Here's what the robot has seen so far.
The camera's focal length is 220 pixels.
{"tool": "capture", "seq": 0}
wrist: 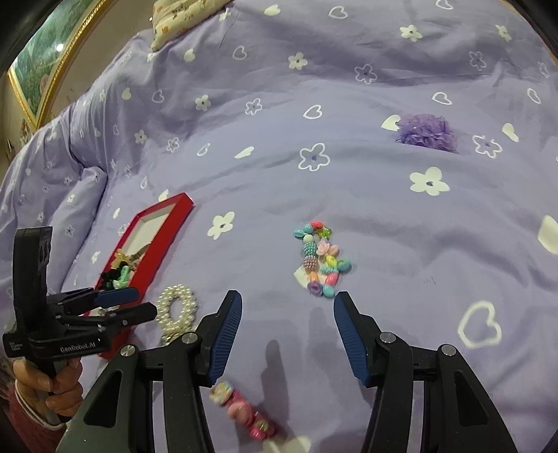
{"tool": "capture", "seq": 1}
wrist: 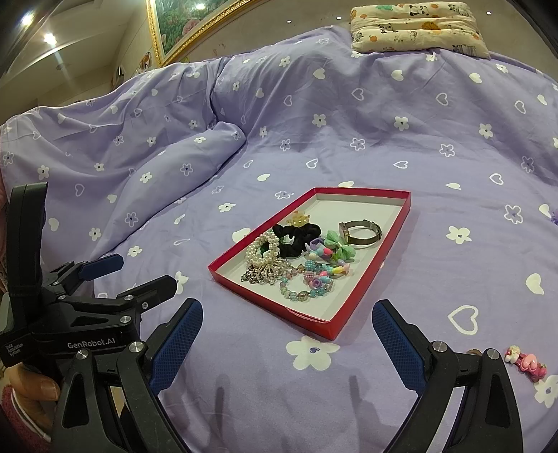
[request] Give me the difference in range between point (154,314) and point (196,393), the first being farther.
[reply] Approx. 0.132 meters
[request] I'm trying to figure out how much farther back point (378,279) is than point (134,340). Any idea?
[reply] Approx. 0.137 meters
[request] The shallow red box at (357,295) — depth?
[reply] Approx. 0.198 meters
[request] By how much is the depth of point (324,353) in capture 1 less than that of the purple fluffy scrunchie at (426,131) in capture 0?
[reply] 0.038 meters
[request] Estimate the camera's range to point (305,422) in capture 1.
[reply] Approx. 0.109 meters
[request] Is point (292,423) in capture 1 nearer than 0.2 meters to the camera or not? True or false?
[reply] True
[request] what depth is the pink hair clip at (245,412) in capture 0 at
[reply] Approx. 0.107 meters
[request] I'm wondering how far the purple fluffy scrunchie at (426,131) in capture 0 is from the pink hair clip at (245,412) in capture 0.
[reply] Approx. 0.316 meters
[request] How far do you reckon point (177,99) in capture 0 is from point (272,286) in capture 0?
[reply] Approx. 0.537 meters
